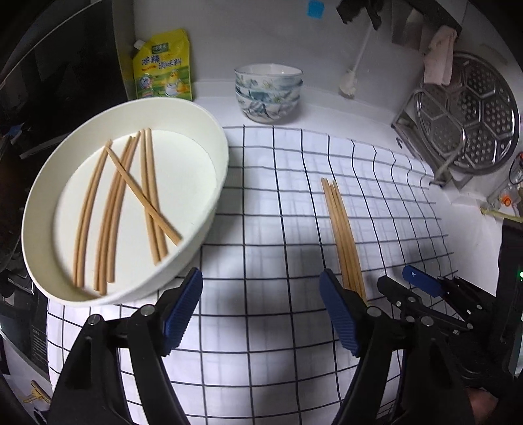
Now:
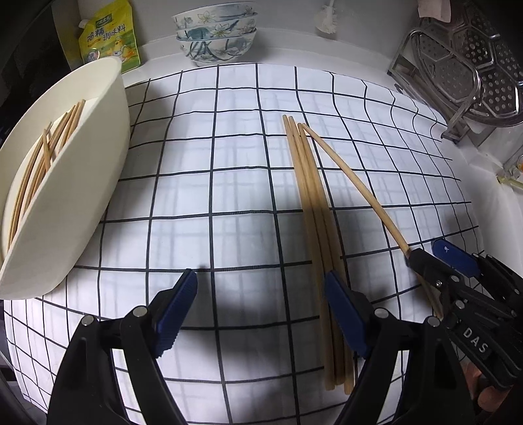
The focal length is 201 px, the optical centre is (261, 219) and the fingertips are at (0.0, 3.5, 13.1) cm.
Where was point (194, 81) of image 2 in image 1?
[255, 138]
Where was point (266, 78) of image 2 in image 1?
[308, 143]
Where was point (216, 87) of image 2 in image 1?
[273, 146]
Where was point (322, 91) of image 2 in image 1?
[345, 156]
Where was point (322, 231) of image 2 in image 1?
[347, 257]
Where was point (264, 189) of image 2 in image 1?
[314, 230]
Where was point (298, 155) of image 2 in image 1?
[332, 209]
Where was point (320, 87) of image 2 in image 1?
[344, 153]
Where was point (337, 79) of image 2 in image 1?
[356, 146]
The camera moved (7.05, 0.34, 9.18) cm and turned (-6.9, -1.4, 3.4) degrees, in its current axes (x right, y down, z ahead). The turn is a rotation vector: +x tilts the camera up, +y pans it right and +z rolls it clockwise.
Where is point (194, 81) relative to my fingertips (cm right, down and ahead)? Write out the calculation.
Match in image 1: (255, 138)
Lens distortion: too large to triangulate
Depth by eye ≈ 19.0 cm
Right of the camera ≈ -8.1 cm
Down from the camera ≈ -16.6 cm
Offset = (right, down, depth) - fingertips = (-8.1, -16.6, 19.0) - (0.0, 3.5, 13.1) = (-8.1, -20.1, 5.9) cm
Would closing now pinch that exact spot? no
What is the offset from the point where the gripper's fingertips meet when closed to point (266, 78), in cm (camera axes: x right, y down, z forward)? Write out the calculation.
Match in image 1: (308, 143)
Lens distortion: too large to triangulate
Depth by eye ≈ 19.7 cm
Right of the camera ≈ 0.6 cm
Down from the camera ≈ -16.9 cm
Offset = (right, down, depth) - fingertips = (0.6, -16.9, 19.7) - (0.0, 3.5, 13.1) = (0.6, -20.4, 6.6) cm
Would closing now pinch that exact spot? no
